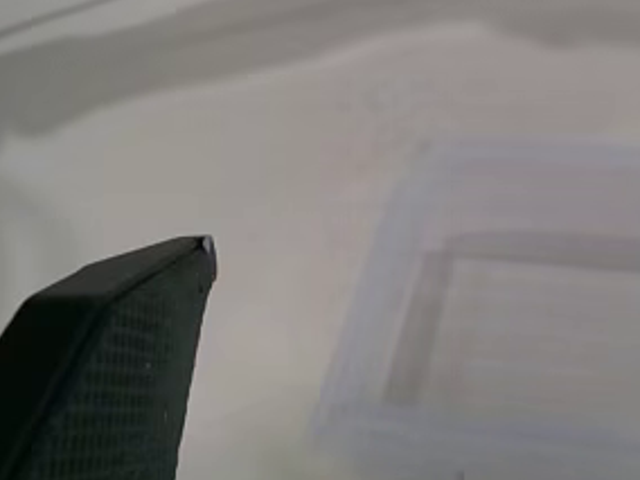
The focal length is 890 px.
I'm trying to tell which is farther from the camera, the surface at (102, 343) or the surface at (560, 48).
The surface at (560, 48)

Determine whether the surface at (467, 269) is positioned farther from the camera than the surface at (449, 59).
No

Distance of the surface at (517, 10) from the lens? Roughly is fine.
Around 39 centimeters

